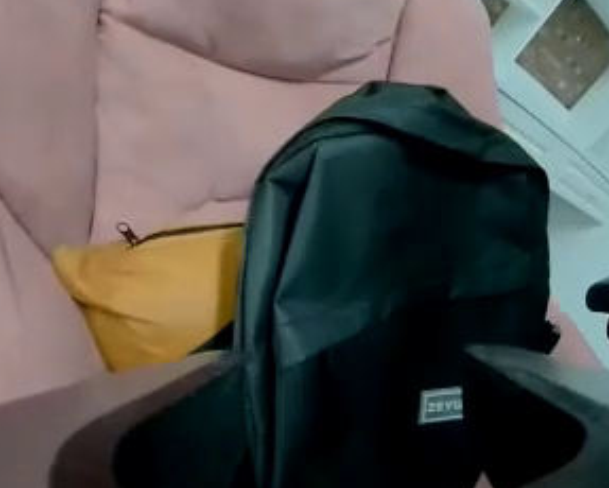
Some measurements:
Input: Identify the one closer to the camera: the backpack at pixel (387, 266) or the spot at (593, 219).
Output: backpack at pixel (387, 266)
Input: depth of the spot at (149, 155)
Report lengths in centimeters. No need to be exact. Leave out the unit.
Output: 26
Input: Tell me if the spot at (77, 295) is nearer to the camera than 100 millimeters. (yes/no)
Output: No
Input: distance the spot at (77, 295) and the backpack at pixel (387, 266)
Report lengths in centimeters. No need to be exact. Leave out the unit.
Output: 19
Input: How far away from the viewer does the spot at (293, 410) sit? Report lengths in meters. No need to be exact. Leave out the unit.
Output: 0.16
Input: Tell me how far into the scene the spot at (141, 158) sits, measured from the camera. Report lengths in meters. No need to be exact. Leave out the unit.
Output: 0.25
